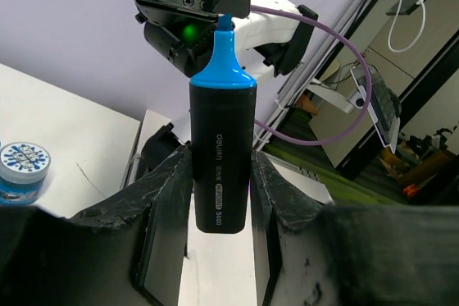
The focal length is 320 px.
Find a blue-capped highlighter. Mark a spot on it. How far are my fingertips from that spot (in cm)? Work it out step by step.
Where the fingertips would meet: at (220, 157), depth ≈ 14.9 cm
Blue-capped highlighter: at (223, 91), depth ≈ 12.6 cm
Ahead = object depth − fingertip depth = 12.6 − 14.9 = -2.3 cm
Right of the fingertips ≈ 0.2 cm
Down from the fingertips ≈ -2.8 cm
Total distance = √(ahead² + right² + down²) = √((-2.3)² + 0.2² + (-2.8)²) = 3.6 cm
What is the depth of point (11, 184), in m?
0.422
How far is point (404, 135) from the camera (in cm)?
374.5
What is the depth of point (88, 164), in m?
0.584
